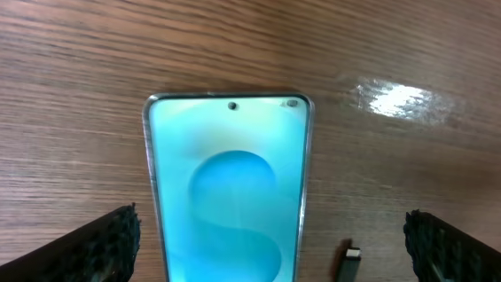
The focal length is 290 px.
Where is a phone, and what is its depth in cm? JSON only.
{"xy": [228, 140], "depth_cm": 12.4}
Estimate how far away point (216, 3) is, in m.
0.113
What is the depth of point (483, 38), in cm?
15.2
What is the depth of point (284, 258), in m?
0.158
